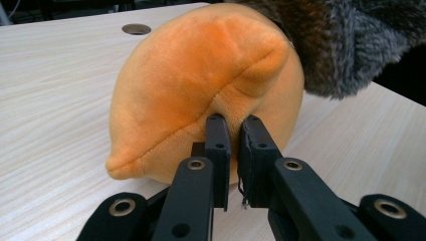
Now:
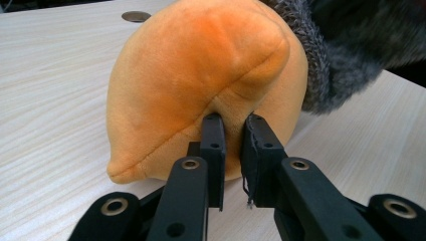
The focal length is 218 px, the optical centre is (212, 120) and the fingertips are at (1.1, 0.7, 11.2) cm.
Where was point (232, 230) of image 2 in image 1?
[228, 231]
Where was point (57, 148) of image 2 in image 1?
[56, 157]
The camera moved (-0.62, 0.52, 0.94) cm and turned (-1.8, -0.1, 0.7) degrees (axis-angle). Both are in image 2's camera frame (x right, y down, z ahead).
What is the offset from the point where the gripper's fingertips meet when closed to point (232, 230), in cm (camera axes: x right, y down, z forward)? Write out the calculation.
In image 1: (228, 231)
Lens distortion: small
Corrected for the turn = (228, 231) rotated by (1.8, 0.1, -0.7) degrees = (229, 222)
Shift in y = 222 − 230 = -8 px, too small to triangulate
Depth by eye ≈ 14.7 cm
Right of the camera = (x − centre x) × depth / focal length = (232 − 212) × 14.7 / 218 = 1.3 cm
Down from the camera = (y − centre y) × depth / focal length = (230 − 120) × 14.7 / 218 = 7.4 cm
Offset = (right, down, depth) − fingertips = (1.3, 7.4, 14.7) − (1.1, 0.7, 11.2) = (0.2, 6.7, 3.5) cm
Between the fingers? no
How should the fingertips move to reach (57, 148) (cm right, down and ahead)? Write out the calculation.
In image 1: (56, 157)
Lens distortion: small
Corrected for the turn = (56, 157) rotated by (1.8, 0.1, -0.7) degrees = (58, 152)
Shift in y = 152 − 148 = 4 px, too small to triangulate
Depth by eye ≈ 17.3 cm
Right of the camera = (x − centre x) × depth / focal length = (57 − 212) × 17.3 / 218 = -12.3 cm
Down from the camera = (y − centre y) × depth / focal length = (148 − 120) × 17.3 / 218 = 2.2 cm
Offset = (right, down, depth) − fingertips = (-12.3, 2.2, 17.3) − (1.1, 0.7, 11.2) = (-13.4, 1.5, 6.1) cm
Between the fingers? no
